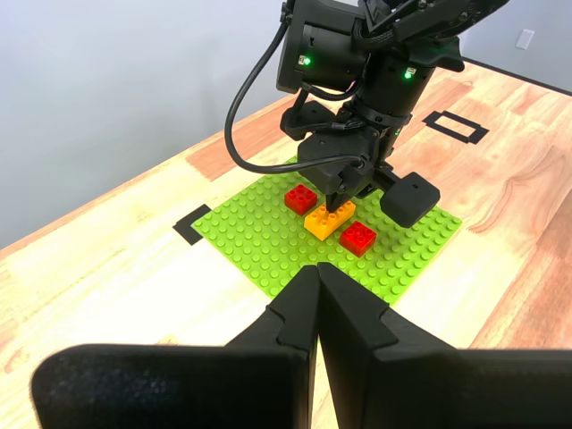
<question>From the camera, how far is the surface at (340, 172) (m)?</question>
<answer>0.32 metres</answer>
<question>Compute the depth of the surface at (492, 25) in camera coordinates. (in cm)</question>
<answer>242 centimetres</answer>
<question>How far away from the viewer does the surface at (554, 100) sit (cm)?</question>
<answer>67 centimetres</answer>
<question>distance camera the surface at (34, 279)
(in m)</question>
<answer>0.41 metres</answer>
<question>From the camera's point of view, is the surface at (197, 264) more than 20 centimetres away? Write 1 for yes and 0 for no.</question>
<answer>1</answer>
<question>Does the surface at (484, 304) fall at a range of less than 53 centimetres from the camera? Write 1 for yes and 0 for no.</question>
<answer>1</answer>
